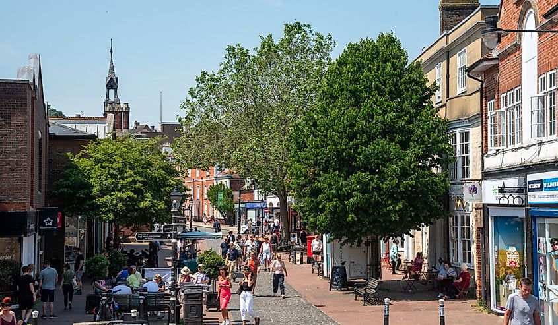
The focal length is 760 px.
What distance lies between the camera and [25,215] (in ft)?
75.9

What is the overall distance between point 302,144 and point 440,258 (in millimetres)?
6336

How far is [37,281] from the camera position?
77.2ft

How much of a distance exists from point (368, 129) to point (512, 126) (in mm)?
5839

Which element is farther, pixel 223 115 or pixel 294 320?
pixel 223 115

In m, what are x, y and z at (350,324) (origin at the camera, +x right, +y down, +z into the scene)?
(1.86, 4.24, 19.95)

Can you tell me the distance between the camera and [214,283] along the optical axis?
1024 inches

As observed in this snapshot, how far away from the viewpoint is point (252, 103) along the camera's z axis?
47.9m

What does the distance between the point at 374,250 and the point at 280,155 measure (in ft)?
56.9

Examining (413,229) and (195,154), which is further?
(195,154)

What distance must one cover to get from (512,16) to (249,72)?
27.8 meters

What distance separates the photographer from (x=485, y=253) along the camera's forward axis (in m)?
22.2

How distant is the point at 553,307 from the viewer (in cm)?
1689

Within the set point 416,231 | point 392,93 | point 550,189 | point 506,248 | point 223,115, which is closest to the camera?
point 550,189

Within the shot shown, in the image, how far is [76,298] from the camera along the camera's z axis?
26.5 metres

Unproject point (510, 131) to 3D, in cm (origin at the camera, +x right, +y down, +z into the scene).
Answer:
(618, -83, 2039)

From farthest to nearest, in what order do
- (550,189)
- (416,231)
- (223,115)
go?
(223,115), (416,231), (550,189)

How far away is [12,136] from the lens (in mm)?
23594

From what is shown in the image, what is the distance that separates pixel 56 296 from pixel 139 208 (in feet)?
23.3

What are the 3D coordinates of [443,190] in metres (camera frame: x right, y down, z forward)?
(5.43, 0.94, 25.28)

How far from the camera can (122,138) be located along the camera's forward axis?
41.5 meters

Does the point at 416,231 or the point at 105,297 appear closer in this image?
the point at 105,297

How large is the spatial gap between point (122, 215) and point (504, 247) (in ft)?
60.0
